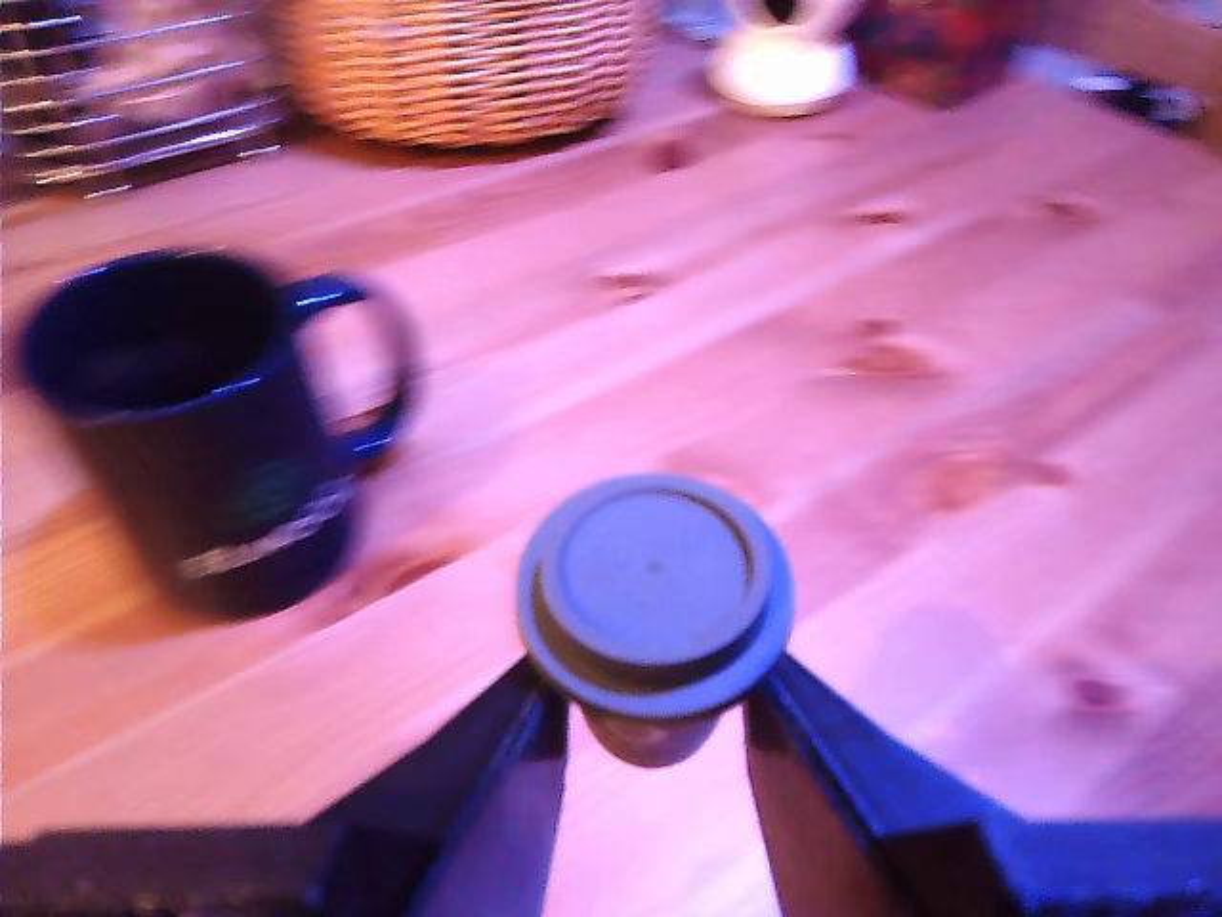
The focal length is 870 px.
Question: width of the grey-brown coffee capsule (metres)? Return JSON.
Answer: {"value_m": 0.034}

